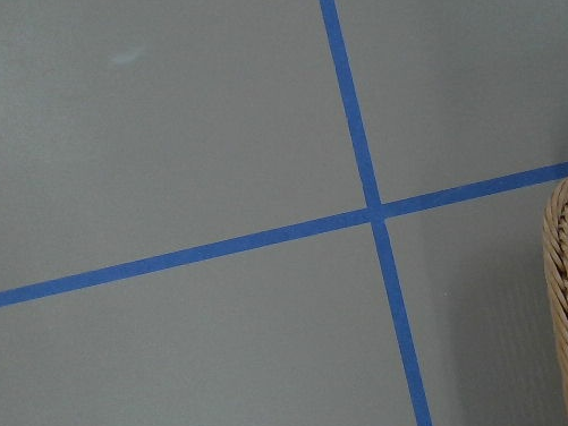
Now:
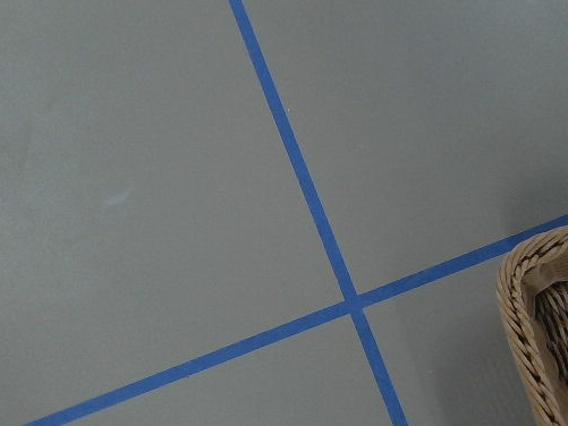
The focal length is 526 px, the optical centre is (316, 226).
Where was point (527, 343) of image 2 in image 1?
[565, 278]
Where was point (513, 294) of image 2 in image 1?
[561, 223]
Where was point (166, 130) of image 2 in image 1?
out of view
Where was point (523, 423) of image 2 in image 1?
[531, 358]
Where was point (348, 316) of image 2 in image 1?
[368, 225]
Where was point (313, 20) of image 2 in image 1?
out of view
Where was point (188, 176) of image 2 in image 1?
[210, 43]
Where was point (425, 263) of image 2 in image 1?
[460, 180]
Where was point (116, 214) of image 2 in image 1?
[123, 75]
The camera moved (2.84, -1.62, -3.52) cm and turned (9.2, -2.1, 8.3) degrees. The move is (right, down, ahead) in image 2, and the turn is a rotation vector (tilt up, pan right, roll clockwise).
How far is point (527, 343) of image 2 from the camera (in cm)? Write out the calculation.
In image 1: (565, 278)
Lens distortion: small
Without the rotation = (565, 278) rotated by (-9.2, 2.1, -8.3) degrees = (607, 327)
Shift in x = 607 - 527 = 80 px
Pixels from centre = 607 - 316 = 291 px
Depth = (focal length * move right - pixels from centre * move ahead) / shift = (526 * 2.84 - 291 * (-3.52)) / 80 = (1493.84 - (-1024.32)) / 80 = 2518.16 / 80 = 31.5 cm
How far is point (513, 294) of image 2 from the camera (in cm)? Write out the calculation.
In image 1: (561, 223)
Lens distortion: small
Without the rotation = (561, 223) rotated by (-9.2, 2.1, -8.3) degrees = (590, 271)
Shift in x = 590 - 513 = 77 px
Pixels from centre = 590 - 316 = 274 px
Depth = (focal length * move right - pixels from centre * move ahead) / shift = (526 * 2.84 - 274 * (-3.52)) / 77 = (1493.84 - (-964.48)) / 77 = 2458.32 / 77 = 31.9 cm
